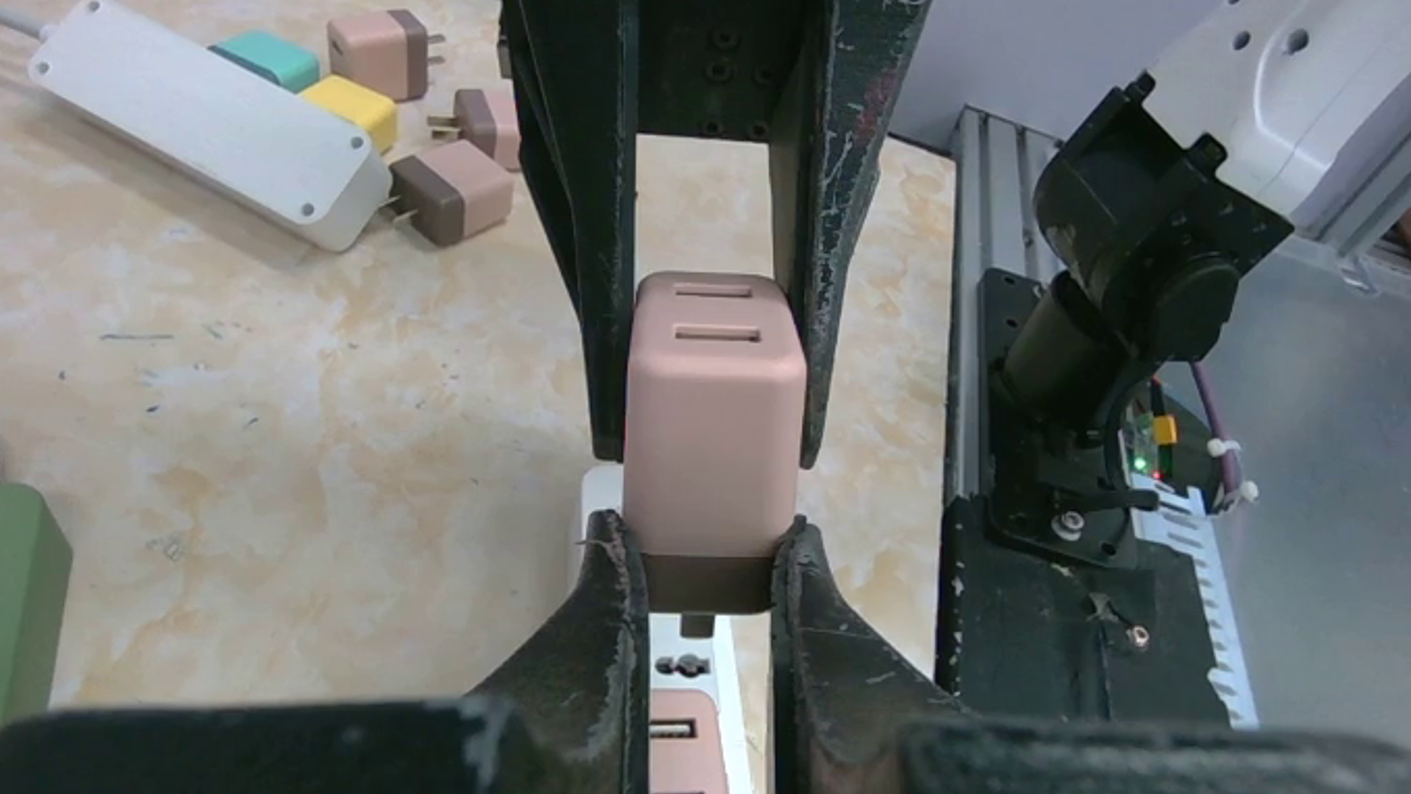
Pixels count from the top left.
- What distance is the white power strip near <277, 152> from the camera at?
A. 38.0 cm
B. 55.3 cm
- A
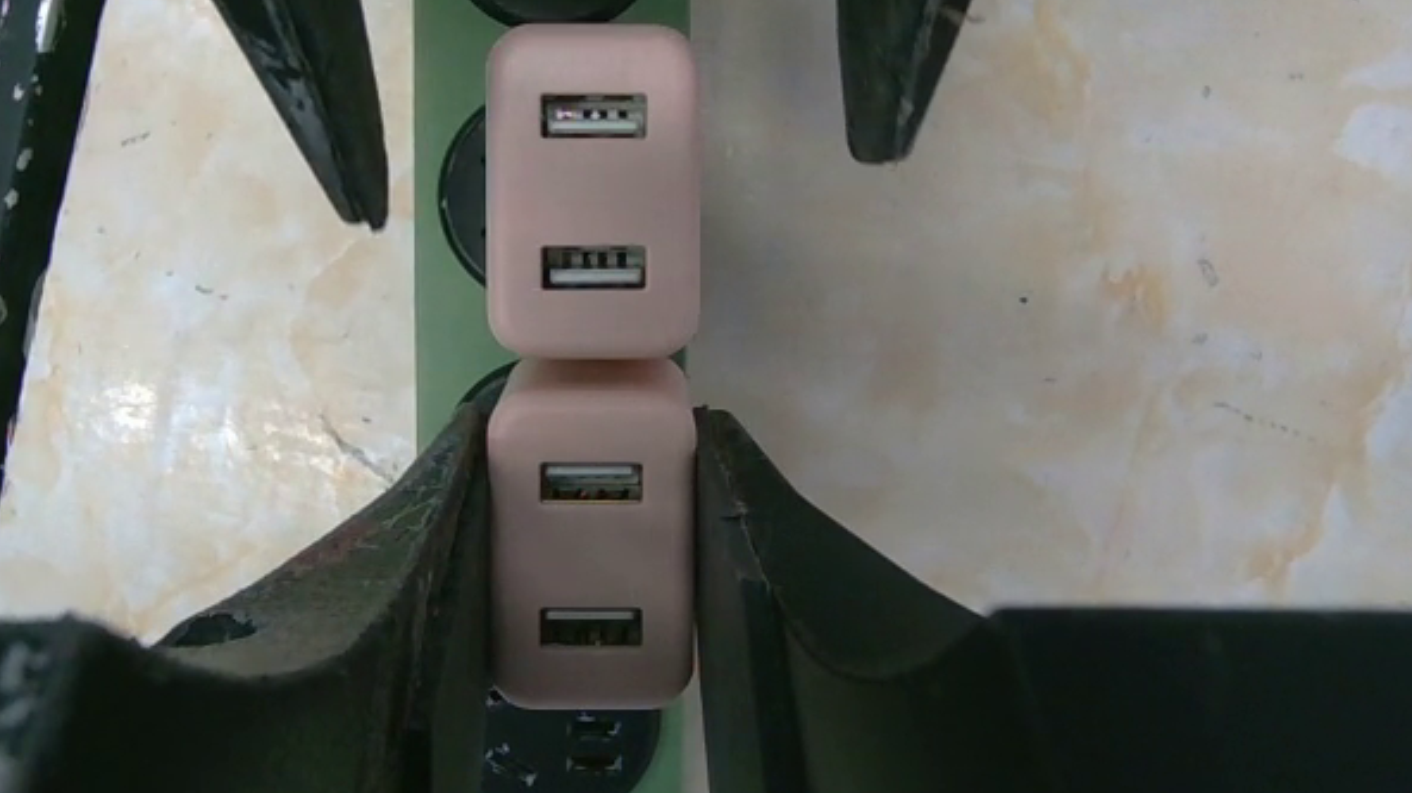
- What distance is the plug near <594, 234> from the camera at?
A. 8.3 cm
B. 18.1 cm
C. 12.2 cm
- C
